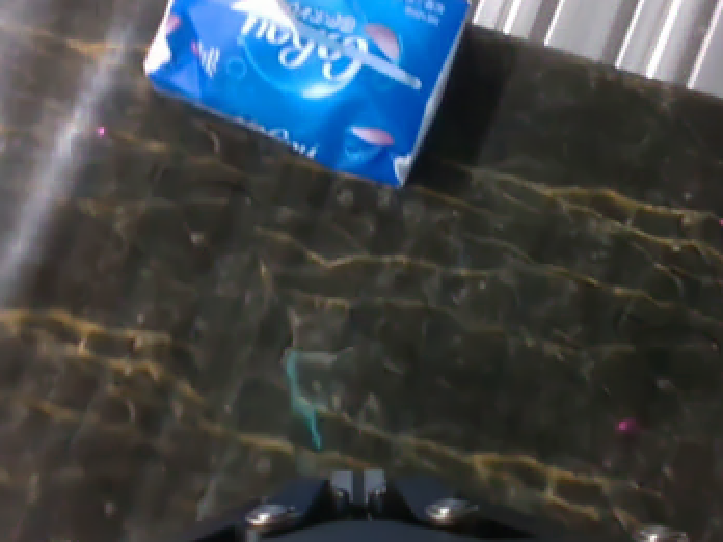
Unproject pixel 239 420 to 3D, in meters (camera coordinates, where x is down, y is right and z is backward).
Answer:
(0.079, -0.064, -0.499)

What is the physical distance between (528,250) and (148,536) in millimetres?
250

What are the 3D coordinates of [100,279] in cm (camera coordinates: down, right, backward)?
(0.4, -13.8, -49.9)

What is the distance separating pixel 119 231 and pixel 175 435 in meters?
0.111

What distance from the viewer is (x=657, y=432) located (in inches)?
19.50

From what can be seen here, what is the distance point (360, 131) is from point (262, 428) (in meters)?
0.166

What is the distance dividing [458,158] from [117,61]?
18.8 centimetres

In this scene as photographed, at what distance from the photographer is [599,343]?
1.624 feet

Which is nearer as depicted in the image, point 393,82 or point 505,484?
point 393,82

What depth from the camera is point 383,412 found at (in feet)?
1.634

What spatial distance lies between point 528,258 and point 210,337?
17.3 cm

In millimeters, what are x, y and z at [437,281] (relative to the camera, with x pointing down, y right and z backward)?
(5, 40, -496)

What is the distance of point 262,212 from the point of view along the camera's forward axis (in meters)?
0.497

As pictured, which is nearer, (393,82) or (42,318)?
(393,82)

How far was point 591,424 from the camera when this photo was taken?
1.627 feet

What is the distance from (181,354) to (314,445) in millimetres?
85

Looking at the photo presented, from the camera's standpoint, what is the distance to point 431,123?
19.48 inches

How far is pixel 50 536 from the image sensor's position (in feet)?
1.646

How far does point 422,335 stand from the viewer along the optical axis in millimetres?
497

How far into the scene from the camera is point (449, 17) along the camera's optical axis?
0.450 metres

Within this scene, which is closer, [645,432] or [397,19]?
[397,19]
